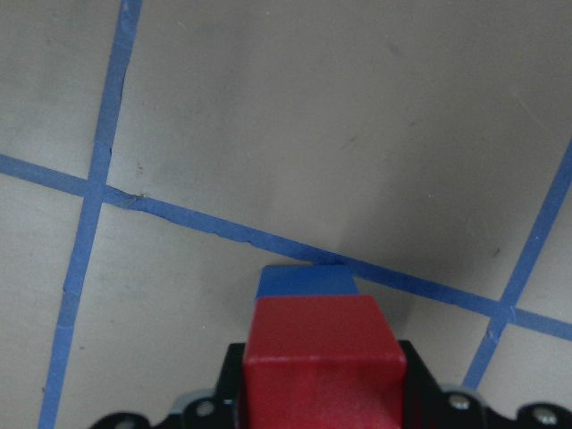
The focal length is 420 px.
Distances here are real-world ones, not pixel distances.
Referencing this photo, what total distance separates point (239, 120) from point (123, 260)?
0.10 meters

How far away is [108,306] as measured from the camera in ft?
0.78

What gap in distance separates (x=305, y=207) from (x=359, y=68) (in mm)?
77

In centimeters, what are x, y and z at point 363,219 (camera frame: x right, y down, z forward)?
(4.2, 0.2, 22.7)

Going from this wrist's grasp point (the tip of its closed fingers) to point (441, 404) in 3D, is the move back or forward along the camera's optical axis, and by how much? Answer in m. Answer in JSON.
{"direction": "back", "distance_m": 0.049}

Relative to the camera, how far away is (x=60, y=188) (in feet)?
0.73

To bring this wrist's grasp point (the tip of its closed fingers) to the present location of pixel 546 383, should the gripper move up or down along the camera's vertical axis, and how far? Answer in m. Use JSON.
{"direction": "down", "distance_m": 0.043}

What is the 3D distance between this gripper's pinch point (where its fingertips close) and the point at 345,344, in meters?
0.03

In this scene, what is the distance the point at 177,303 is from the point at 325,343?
0.12m

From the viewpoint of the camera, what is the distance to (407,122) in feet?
0.71

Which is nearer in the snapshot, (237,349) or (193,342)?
(237,349)

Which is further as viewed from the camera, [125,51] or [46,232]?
[46,232]

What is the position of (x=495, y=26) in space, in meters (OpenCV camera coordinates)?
(0.103, -0.094, 0.205)

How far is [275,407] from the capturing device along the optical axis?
0.14 meters

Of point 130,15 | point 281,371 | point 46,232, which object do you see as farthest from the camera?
point 46,232

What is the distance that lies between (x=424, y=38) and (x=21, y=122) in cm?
21.2

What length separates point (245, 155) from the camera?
0.22 m

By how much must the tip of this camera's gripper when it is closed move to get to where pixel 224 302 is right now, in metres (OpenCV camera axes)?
(-0.048, -0.008, 0.078)

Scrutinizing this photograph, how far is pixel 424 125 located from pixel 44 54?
19.7cm

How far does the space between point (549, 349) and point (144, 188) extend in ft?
0.82

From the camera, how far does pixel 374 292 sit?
0.24m

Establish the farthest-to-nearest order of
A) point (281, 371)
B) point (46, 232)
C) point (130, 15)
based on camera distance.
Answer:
point (46, 232)
point (130, 15)
point (281, 371)

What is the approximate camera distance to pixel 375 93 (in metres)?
0.21

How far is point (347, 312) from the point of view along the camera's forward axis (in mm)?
163

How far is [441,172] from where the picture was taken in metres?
0.22

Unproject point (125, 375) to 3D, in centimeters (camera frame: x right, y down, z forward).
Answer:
(-9.7, 9.6, 24.9)

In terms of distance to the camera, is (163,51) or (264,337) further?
(163,51)
